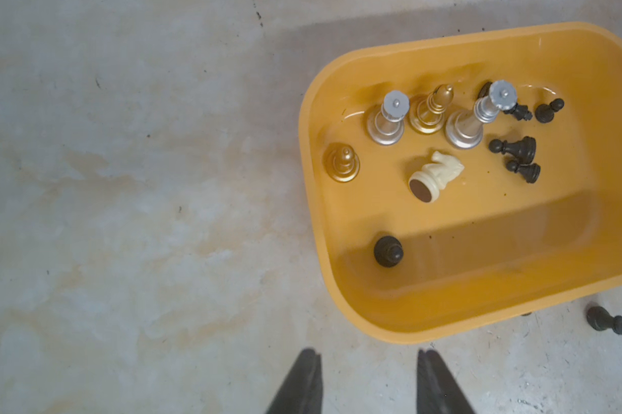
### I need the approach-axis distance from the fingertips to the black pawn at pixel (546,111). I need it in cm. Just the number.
20.6

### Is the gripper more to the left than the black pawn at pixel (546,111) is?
yes

